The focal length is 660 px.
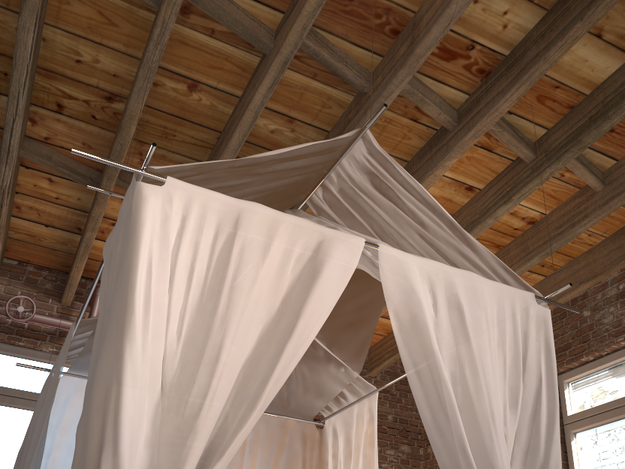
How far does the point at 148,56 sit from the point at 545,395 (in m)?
2.46

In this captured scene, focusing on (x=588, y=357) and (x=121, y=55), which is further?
(x=588, y=357)

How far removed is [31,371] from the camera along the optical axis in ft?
17.1

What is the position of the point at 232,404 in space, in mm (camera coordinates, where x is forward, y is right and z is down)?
(2094, -255, 543)

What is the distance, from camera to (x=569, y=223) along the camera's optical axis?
4489mm

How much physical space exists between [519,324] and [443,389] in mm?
554

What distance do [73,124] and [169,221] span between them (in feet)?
7.60

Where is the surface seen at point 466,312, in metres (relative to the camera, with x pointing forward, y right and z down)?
(2.58, 0.61, 0.31)

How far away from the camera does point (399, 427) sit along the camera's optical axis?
6.36m

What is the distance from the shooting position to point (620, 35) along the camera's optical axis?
349cm

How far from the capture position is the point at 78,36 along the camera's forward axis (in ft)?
11.9

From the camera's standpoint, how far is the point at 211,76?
3.83m

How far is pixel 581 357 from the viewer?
4.87m

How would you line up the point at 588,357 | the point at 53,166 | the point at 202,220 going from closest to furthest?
the point at 202,220 < the point at 53,166 < the point at 588,357

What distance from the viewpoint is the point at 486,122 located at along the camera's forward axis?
3667 millimetres

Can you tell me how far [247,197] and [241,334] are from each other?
94 centimetres

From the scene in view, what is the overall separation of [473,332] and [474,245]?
0.49 meters

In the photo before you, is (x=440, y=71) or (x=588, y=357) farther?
(x=588, y=357)

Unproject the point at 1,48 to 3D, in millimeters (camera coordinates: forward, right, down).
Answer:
(3725, -1702, -1013)

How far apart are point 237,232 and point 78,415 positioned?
227 cm

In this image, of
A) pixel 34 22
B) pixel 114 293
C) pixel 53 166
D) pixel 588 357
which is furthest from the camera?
pixel 588 357

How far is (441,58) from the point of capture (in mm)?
3657

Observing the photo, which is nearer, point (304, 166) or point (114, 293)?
point (114, 293)
